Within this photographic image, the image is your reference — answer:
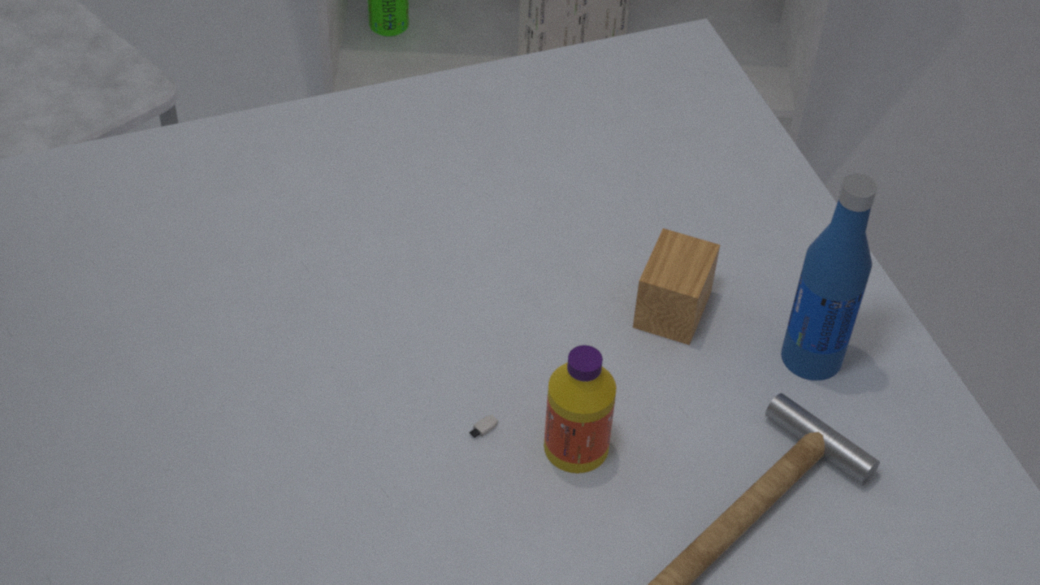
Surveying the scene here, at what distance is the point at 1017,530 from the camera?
131.2 cm

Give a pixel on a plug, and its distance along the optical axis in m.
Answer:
(483, 426), 1.361 m

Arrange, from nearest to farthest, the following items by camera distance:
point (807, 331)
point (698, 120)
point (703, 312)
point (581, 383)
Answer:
point (581, 383)
point (807, 331)
point (703, 312)
point (698, 120)

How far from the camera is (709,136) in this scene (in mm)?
1654

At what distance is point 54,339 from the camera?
1424mm

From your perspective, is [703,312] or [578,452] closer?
[578,452]

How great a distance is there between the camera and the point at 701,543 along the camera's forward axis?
126.3 cm

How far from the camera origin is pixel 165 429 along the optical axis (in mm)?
1356

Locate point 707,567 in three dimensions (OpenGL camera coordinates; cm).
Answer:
(16.0, -23.5, -126.1)

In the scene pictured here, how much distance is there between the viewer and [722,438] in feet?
4.496

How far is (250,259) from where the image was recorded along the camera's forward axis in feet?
4.932

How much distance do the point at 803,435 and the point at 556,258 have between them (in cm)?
32.3

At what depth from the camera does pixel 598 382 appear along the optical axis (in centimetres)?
127.1

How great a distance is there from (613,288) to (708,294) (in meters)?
0.096

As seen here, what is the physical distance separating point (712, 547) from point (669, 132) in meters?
0.560

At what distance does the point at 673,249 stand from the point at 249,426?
0.440 m

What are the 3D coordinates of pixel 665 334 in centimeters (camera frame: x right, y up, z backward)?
(14.2, -4.1, -144.8)
